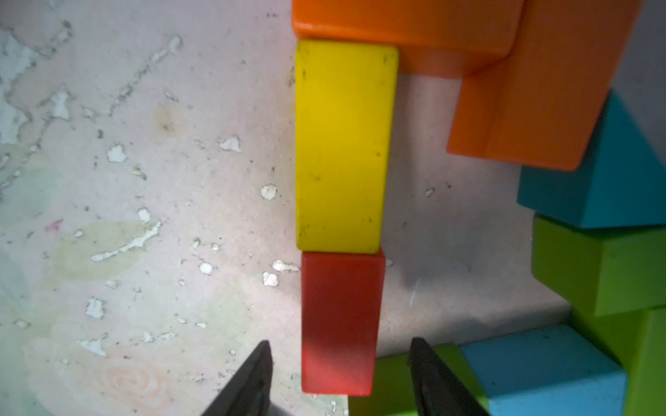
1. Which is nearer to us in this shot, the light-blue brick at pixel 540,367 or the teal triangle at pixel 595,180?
Going with the teal triangle.
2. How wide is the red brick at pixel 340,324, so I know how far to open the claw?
I'd estimate 2.9 cm.
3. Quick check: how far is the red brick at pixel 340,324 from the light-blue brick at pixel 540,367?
roughly 9.8 cm
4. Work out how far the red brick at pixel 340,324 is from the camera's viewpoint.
It's 8.7 cm away.
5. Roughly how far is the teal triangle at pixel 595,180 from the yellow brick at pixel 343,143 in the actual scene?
It comes to 7.9 cm.
